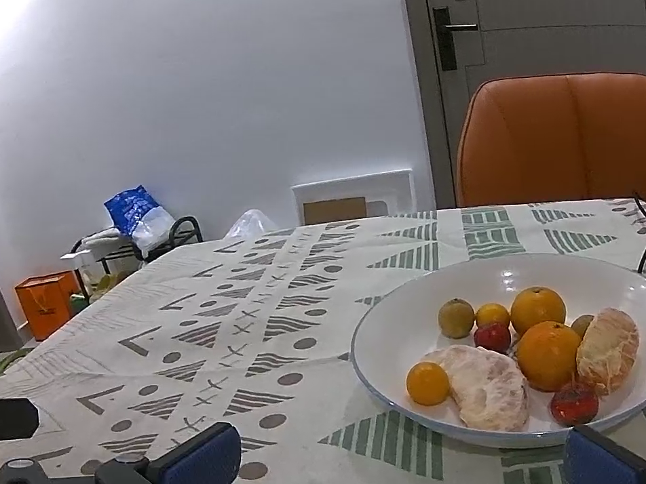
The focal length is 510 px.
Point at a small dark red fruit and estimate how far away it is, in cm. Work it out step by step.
Position in the image: (575, 405)
Edge pixels: (558, 422), (592, 388)
Size in pixels = sqrt((592 - 558)^2 + (422 - 388)^2) = 48 px
Real size: about 2.5 cm
Distance from the camera = focal length * real size / size in pixels = 510 * 2.5 / 48 = 26.6 cm
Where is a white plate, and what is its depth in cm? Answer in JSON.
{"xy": [398, 331], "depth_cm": 33.9}
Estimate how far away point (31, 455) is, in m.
0.294
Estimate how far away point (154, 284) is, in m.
0.585
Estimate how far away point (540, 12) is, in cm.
147.0
